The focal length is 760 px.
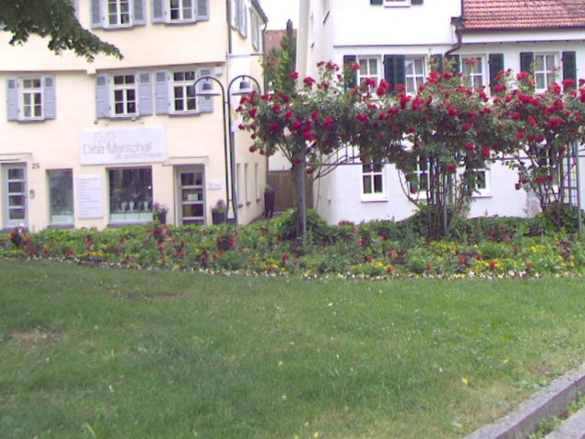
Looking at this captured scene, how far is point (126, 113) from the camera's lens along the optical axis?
24.5m

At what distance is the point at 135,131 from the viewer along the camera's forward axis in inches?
852

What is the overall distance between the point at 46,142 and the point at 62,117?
0.83 m

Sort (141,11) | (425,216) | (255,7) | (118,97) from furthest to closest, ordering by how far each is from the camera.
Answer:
(255,7) → (118,97) → (141,11) → (425,216)

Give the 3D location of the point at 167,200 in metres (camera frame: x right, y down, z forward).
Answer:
(-3.63, -0.52, 21.73)

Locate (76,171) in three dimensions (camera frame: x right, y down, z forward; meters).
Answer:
(-6.36, -1.34, 21.90)

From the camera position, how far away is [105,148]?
857 inches

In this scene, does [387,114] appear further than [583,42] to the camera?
No

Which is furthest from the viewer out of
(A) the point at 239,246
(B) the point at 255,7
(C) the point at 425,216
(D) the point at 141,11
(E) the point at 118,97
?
(B) the point at 255,7

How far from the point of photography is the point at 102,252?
11.1 m

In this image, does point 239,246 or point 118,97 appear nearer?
point 239,246

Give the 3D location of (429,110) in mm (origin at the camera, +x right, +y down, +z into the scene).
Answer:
(2103, -1626, 11725)

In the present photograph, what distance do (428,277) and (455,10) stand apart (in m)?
14.5

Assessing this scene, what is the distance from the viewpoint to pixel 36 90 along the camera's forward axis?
71.8 feet

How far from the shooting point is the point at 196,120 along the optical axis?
21475mm

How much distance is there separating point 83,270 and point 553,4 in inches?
747

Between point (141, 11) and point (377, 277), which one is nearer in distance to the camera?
point (377, 277)

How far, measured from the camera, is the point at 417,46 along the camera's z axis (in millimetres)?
21176

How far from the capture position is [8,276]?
844cm

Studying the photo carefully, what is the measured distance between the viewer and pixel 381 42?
68.7 feet

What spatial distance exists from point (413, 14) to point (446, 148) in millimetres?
10389

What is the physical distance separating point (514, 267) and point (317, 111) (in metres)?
3.73

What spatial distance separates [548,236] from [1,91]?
16819mm
